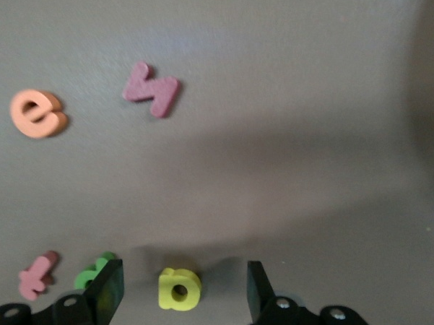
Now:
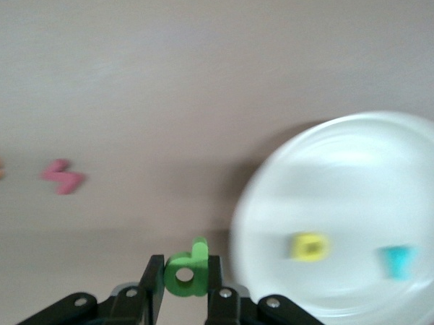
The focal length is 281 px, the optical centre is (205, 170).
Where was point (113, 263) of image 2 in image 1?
[256, 208]
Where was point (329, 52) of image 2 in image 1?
out of view
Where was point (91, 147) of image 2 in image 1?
[180, 34]
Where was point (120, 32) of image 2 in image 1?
out of view
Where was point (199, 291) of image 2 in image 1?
moved
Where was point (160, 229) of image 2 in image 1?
[317, 133]
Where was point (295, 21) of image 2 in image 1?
out of view
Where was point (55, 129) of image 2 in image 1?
[122, 24]
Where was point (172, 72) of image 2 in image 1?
out of view
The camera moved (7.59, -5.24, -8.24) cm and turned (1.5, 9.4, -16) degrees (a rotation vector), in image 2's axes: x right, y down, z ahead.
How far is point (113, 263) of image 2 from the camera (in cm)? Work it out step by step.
Match in image 1: (256, 208)
Lens distortion: small
Corrected for the turn = (256, 208) rotated by (-1.5, -9.4, 16) degrees = (197, 221)
Disparity in x = 197 - 113 = 84 px
Pixels from centre = 197 - 205 = -8 px
Depth = (focal length * move right - pixels from centre * move ahead) / disparity = (281 * 7.59 - (-8) * (-8.24)) / 84 = (2132.79 - 65.92) / 84 = 2066.87 / 84 = 24.6 cm
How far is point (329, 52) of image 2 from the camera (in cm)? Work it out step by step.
Match in image 1: out of view, so can't triangulate
Depth by eye ~ 21.9 cm
